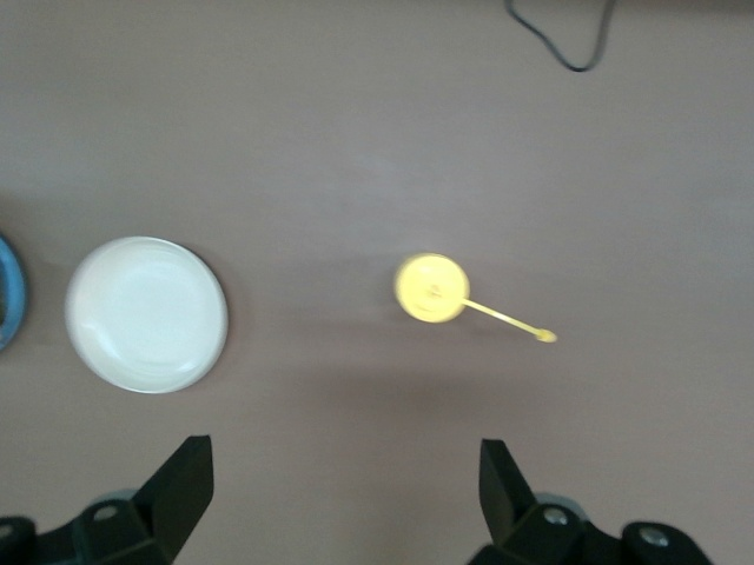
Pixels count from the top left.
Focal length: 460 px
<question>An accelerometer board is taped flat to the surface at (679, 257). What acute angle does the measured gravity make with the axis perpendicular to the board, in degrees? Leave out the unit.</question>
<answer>0</answer>
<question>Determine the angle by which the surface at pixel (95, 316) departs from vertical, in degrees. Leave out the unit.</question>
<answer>66</answer>
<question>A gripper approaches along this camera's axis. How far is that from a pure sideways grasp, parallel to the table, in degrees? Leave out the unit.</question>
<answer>85</answer>
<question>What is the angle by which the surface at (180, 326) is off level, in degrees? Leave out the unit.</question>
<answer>1</answer>
